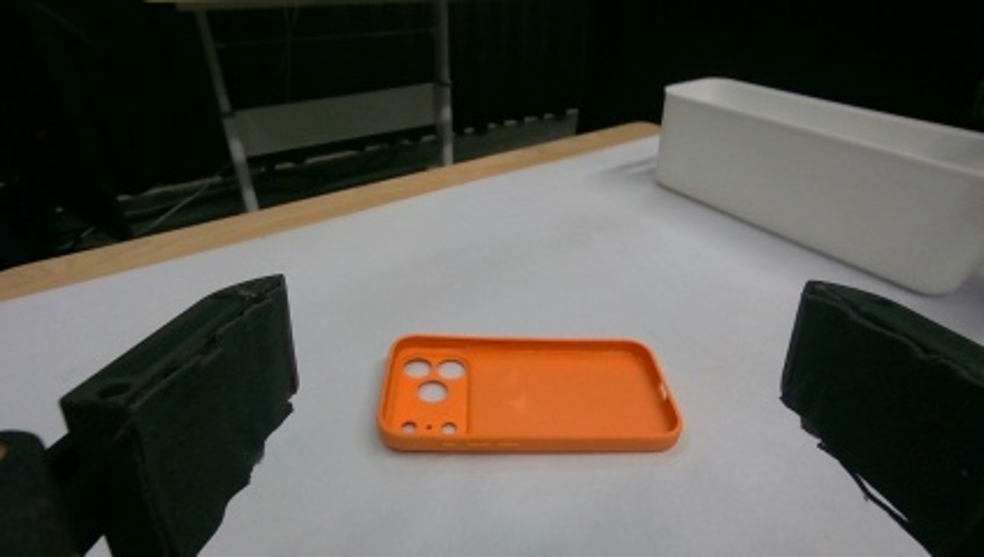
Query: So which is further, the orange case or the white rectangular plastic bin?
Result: white rectangular plastic bin
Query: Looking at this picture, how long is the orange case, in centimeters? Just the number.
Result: 15.4
